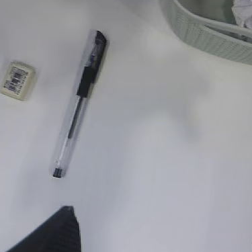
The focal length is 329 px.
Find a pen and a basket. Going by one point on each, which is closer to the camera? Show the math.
Pen: pixel (77, 104), depth: about 32.7 cm
Basket: pixel (220, 36), depth: about 26.8 cm
Comparison: 26.8 < 32.7
Closer to the camera: basket
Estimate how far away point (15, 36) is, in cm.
33.0
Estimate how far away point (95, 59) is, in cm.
32.8
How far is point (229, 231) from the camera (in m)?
0.336
